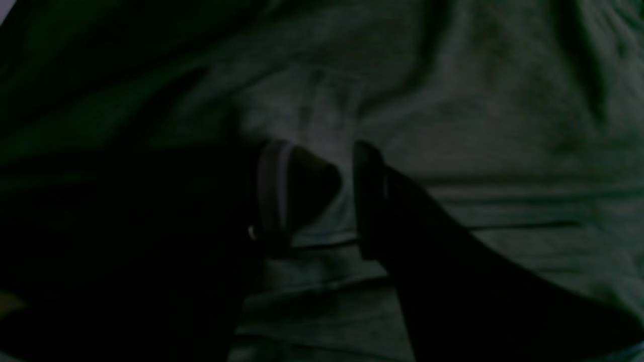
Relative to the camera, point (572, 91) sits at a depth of 6.0in.
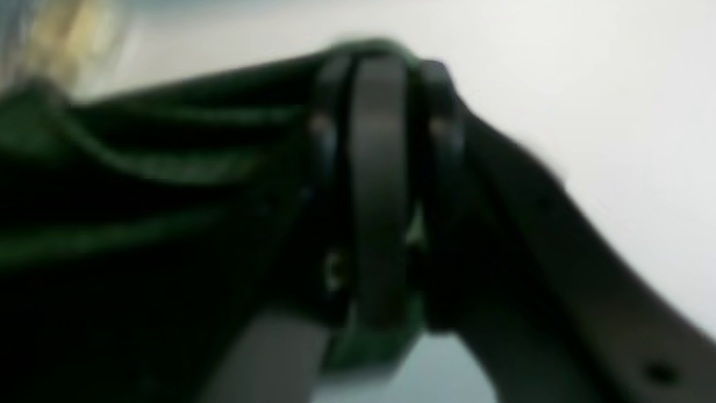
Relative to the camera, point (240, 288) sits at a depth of 2.8in.
